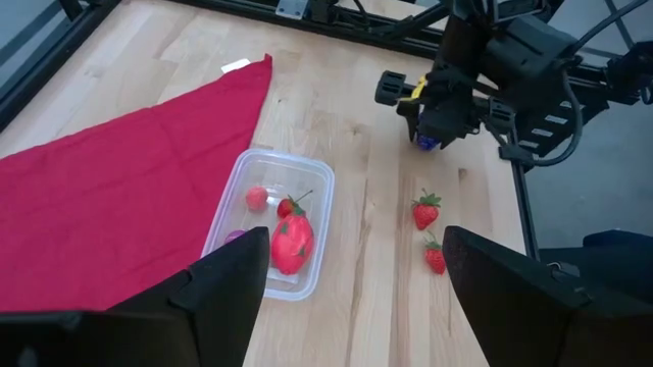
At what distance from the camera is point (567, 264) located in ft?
2.317

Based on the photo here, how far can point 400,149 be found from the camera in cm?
51.6

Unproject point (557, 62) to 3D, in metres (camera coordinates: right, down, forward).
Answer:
(0.215, -0.117, 0.307)

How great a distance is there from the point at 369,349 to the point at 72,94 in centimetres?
53.5

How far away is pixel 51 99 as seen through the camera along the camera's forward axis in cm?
46.6

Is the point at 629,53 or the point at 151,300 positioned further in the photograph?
the point at 629,53

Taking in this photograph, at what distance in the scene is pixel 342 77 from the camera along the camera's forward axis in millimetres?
580

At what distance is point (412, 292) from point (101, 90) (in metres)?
0.526

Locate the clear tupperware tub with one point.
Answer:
(272, 177)

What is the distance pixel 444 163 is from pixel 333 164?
0.580ft

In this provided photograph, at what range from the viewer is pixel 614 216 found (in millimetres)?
1535

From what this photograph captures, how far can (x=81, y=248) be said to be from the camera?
14.46 inches

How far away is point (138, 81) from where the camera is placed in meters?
0.507

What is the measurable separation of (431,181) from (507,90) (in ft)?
0.601

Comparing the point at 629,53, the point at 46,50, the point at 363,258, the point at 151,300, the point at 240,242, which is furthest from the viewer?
the point at 629,53

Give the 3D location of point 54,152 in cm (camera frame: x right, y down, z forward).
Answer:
(-35.5, -4.4, 42.2)

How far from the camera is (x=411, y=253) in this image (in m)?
0.427

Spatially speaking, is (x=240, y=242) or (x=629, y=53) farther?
(x=629, y=53)
